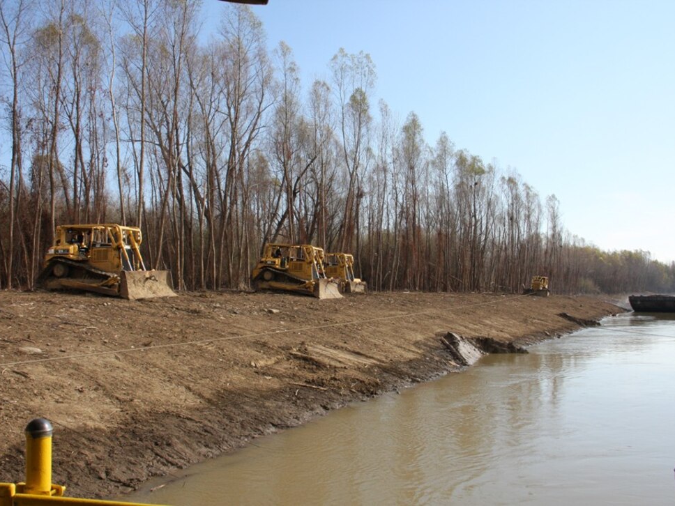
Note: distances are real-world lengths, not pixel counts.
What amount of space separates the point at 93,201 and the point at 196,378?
28.8m

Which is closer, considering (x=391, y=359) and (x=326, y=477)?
(x=326, y=477)

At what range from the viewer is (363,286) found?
1401 inches

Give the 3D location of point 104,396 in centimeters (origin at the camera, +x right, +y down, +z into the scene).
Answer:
(-326, 201, 853)

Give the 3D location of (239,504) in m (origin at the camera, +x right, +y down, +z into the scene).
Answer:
(-1.06, 2.73, 6.62)

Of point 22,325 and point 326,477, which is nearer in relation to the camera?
point 326,477

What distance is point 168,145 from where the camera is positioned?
26.5 meters

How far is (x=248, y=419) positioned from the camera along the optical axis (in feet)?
30.9

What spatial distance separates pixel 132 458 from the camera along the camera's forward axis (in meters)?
7.17

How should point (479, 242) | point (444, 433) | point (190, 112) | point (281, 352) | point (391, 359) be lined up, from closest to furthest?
point (444, 433) → point (281, 352) → point (391, 359) → point (190, 112) → point (479, 242)

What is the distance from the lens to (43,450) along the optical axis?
318cm

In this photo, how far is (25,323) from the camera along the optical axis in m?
11.6

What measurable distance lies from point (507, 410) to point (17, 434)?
8.82 metres

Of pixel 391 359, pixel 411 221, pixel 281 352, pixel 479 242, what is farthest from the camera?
pixel 479 242

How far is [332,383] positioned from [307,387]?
80cm

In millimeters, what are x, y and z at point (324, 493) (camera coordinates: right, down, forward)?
(-150, 2805, 7147)

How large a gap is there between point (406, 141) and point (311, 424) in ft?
128

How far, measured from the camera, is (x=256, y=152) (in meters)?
41.2

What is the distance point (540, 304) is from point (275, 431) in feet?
132

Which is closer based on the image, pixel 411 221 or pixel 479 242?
pixel 411 221

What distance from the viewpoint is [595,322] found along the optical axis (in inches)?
1600

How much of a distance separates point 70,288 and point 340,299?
12.1 meters

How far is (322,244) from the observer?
120 ft
